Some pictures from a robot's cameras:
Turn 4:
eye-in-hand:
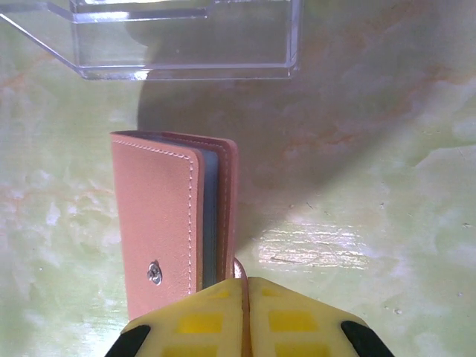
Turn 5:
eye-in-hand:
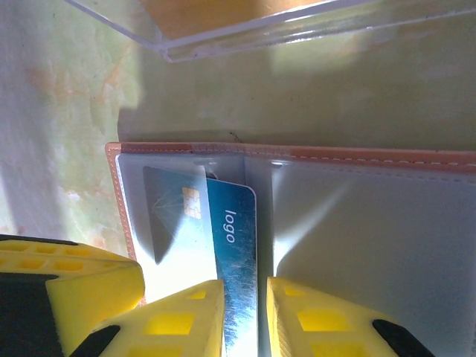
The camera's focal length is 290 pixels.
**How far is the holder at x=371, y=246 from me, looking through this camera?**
Around 0.079 meters.

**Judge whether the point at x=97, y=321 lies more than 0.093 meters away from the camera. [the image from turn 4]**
Yes

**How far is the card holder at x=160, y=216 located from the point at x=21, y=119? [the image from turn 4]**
My estimate is 0.117 meters.

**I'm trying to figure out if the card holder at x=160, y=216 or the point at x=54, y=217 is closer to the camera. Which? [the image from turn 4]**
The card holder at x=160, y=216 is closer.

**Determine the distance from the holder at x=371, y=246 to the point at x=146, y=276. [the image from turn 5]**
Roughly 0.107 meters.

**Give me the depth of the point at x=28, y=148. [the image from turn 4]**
Maybe 0.159 meters.

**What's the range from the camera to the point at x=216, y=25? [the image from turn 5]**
It's 0.091 meters away.

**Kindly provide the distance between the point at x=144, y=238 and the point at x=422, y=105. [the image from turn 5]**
About 0.115 meters, straight-line.

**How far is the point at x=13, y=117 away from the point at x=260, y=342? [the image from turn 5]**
That's roughly 0.248 meters.

